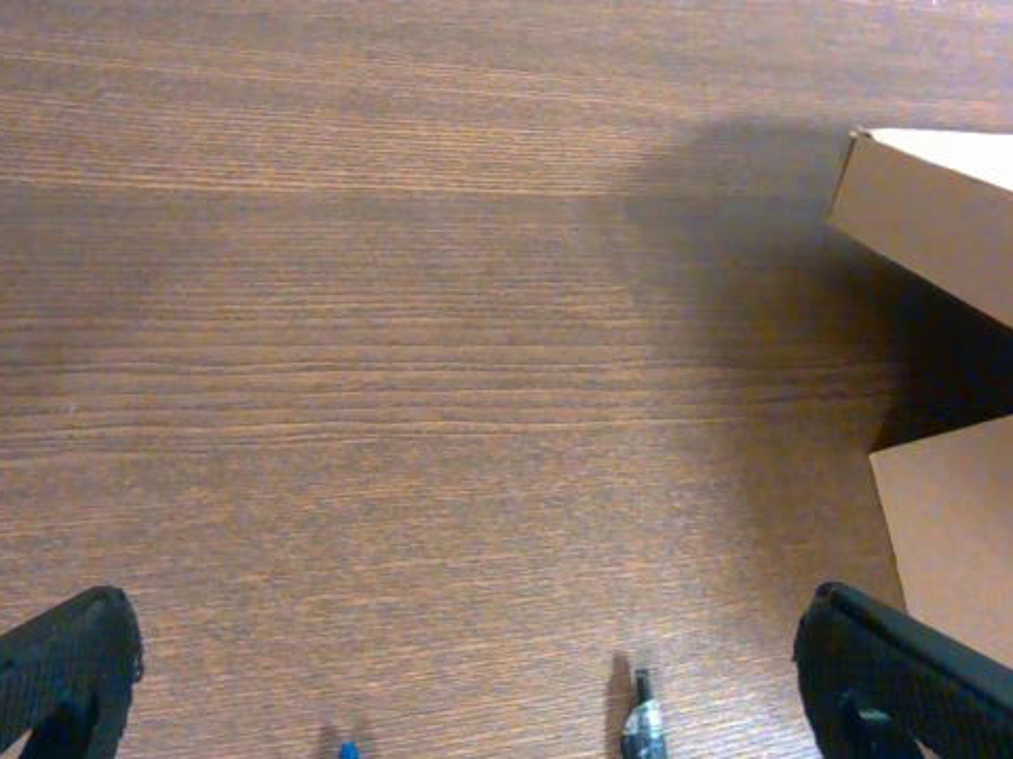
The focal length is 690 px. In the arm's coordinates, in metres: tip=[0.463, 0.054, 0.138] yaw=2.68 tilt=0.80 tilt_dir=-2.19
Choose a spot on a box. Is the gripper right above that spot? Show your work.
Box: pixel (1009, 213)
Where the gripper would land: (404, 618)
Gap right in the picture ≈ 0.181 m
Gap up in the picture ≈ 0.124 m
Picture right, in the arm's axes = (cos(yaw), sin(yaw)) = (cos(2.68), sin(2.68)) = (-0.895, 0.445)
Picture up, in the arm's axes = (-sin(yaw), cos(yaw)) = (-0.445, -0.895)
Move = gap right * picture right + gap up * picture up = 0.181 * (-0.895, 0.445) + 0.124 * (-0.445, -0.895) = (-0.217, -0.030) m
Target = tip + move = (0.463, 0.054) + (-0.217, -0.030) = (0.246, 0.024) m
Distance to move = sqrt((-0.217)^2 + (-0.030)^2) = 0.219 m
Lined up (within 0.02 m)? 0.219 >= 0.02, so no
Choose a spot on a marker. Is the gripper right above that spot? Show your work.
Marker: pixel (648, 728)
Where the gripper would land: (404, 618)
Gap right in the picture ≈ 0.083 m
Gap up in the picture ≈ -0.035 m
Picture right, in the arm's axes = (cos(yaw), sin(yaw)) = (cos(2.68), sin(2.68)) = (-0.895, 0.445)
Picture up, in the arm's axes = (-sin(yaw), cos(yaw)) = (-0.445, -0.895)
Move = gap right * picture right + gap up * picture up = 0.083 * (-0.895, 0.445) + (-0.035) * (-0.445, -0.895) = (-0.059, 0.068) m
Target = tip + move = (0.463, 0.054) + (-0.059, 0.068) = (0.404, 0.122) m
Distance to move = sqrt((-0.059)^2 + 0.068^2) = 0.090 m
Lined up (within 0.02 m)? 0.090 >= 0.02, so no
